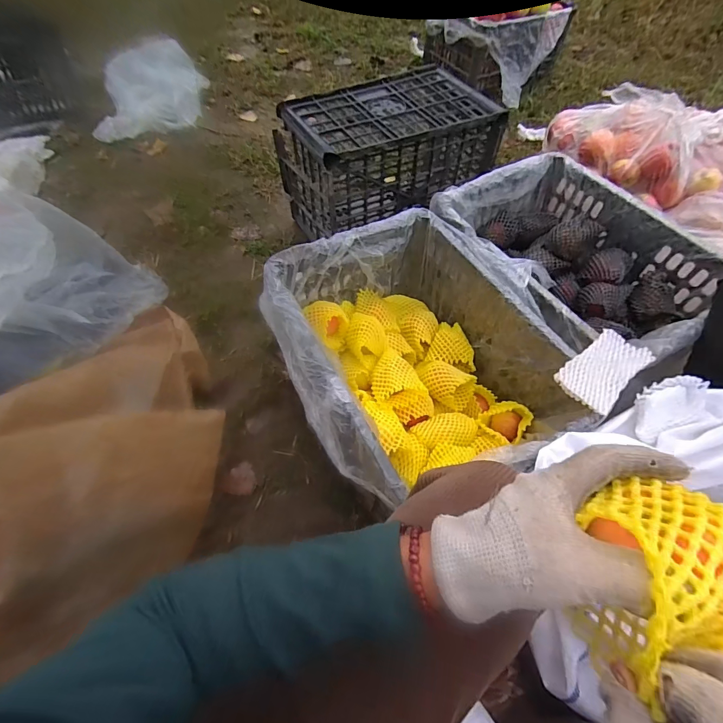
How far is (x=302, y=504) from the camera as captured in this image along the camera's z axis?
727 millimetres

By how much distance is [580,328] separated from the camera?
0.602m

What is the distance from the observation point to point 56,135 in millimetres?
1335

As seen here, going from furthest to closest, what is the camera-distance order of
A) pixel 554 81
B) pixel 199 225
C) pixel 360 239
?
pixel 554 81, pixel 199 225, pixel 360 239

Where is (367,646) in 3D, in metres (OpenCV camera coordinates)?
(0.004, 0.177, 0.237)

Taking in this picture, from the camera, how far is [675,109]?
1.038 metres

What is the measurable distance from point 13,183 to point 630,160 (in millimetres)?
1722

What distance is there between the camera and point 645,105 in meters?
1.070

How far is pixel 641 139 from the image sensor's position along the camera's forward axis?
1.014 m

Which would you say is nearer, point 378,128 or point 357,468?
point 357,468

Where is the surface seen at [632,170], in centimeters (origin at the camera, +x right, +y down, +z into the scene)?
(71.3, -50.2, 100.6)

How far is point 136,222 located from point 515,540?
1295mm

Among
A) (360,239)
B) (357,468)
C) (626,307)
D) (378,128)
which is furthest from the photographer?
(378,128)

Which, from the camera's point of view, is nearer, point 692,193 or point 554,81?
point 692,193

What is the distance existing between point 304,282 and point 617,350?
0.514m

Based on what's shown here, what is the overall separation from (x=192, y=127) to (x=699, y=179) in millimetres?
1608

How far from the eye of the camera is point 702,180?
3.220 feet

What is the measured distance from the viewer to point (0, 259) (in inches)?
22.83

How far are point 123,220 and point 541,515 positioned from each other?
132.0 centimetres

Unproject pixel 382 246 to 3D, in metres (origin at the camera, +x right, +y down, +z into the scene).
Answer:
(0.040, -0.222, 0.740)

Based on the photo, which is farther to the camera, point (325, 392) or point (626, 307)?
point (626, 307)

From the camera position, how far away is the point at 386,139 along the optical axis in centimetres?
84.2

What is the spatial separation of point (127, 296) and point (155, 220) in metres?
0.471
